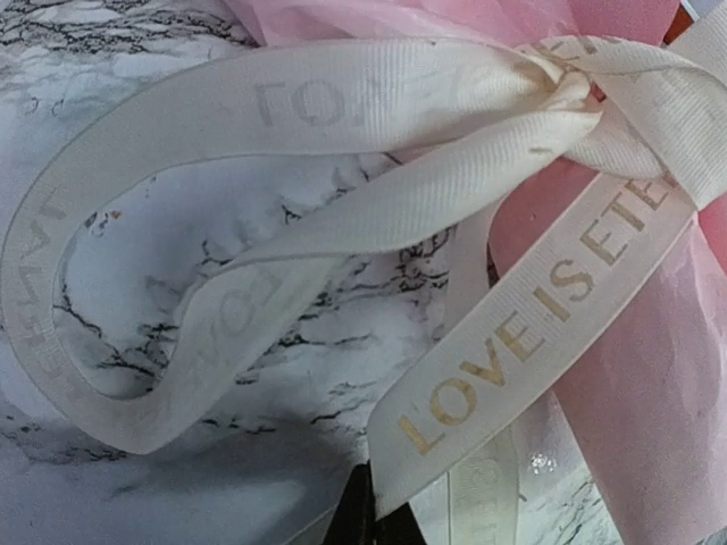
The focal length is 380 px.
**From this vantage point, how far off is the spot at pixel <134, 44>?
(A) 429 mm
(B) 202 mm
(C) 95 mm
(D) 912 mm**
(C) 95 mm

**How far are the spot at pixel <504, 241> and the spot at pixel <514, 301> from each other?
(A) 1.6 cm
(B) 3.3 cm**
(B) 3.3 cm

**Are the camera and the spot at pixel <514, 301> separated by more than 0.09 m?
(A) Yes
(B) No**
(B) No

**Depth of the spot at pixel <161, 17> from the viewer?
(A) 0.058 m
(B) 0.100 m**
(B) 0.100 m

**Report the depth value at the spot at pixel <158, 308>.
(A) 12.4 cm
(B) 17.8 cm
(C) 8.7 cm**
(C) 8.7 cm

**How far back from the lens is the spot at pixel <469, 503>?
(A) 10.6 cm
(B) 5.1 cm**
(A) 10.6 cm

